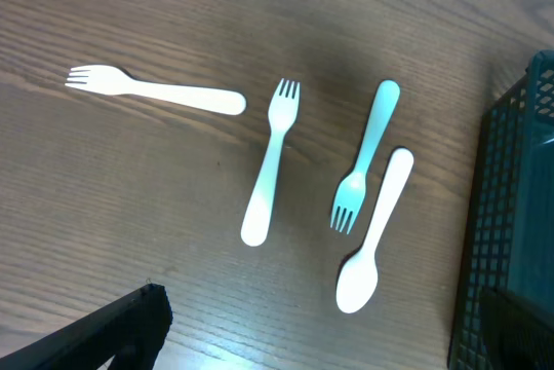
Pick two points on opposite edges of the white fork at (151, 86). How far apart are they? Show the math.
Real span ~ 16.0 cm
Opposite edges: (69, 73), (245, 103)
Apparent span = sqrt((245 - 69)**2 + (103 - 73)**2) = 179 px
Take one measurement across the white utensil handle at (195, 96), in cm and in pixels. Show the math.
Real span ~ 10.5 cm
Opposite edges: (130, 86), (245, 105)
Apparent span = sqrt((245 - 130)**2 + (105 - 86)**2) = 117 px
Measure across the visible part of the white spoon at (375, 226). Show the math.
Real span ~ 16.0 cm
Opposite edges: (347, 313), (401, 148)
Apparent span = sqrt((401 - 347)**2 + (313 - 148)**2) = 174 px
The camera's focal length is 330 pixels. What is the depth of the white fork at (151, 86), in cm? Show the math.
Distance = focal length * real span / apparent span = 330 * 16.0 / 179 = 29.5 cm
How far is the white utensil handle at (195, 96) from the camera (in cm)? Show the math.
Distance = focal length * real span / apparent span = 330 * 10.5 / 117 = 29.6 cm
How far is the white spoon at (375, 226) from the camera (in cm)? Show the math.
Distance = focal length * real span / apparent span = 330 * 16.0 / 174 = 30.3 cm
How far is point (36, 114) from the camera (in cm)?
28.8
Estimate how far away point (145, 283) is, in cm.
27.5
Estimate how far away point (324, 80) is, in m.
0.330
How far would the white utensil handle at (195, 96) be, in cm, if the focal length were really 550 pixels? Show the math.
Distance = focal length * real span / apparent span = 550 * 10.5 / 117 = 49.4 cm
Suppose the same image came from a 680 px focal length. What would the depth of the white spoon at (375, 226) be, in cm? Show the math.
Distance = focal length * real span / apparent span = 680 * 16.0 / 174 = 62.5 cm
